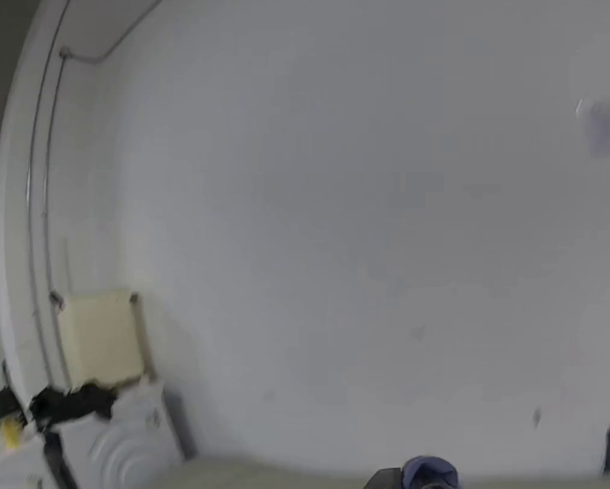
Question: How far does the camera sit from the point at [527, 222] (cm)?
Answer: 78.6 cm

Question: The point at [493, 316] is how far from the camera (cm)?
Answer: 82.4 cm

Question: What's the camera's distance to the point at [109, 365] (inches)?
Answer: 58.1 in

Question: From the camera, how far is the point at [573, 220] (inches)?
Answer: 28.1 in

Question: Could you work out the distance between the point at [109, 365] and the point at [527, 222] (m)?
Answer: 1.812 m

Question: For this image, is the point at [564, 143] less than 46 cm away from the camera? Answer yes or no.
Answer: no

